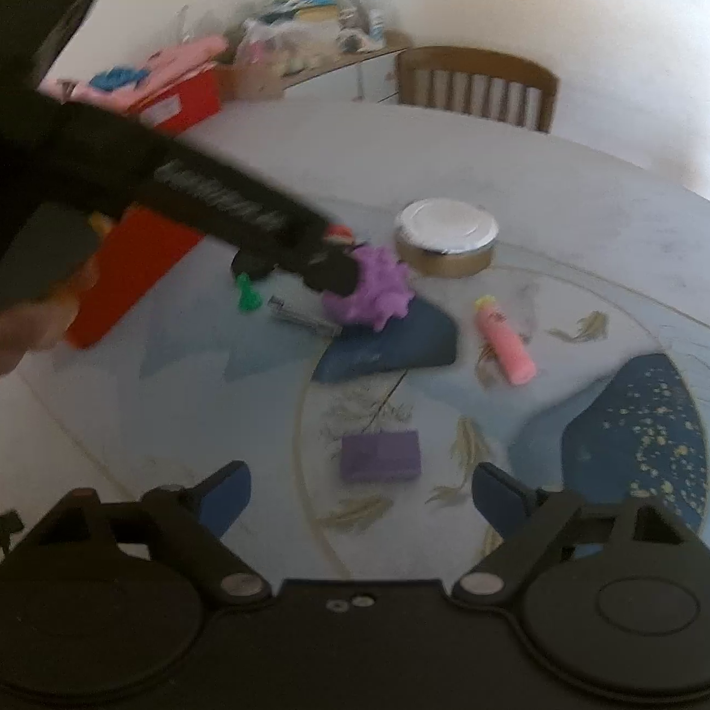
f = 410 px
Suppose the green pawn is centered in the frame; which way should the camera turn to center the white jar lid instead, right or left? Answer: Right
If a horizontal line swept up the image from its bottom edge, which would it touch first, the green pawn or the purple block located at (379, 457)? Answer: The purple block
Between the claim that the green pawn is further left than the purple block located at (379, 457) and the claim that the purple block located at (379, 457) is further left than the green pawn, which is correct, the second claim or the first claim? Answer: The first claim
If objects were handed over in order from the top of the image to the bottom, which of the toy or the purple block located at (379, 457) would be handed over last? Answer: The purple block
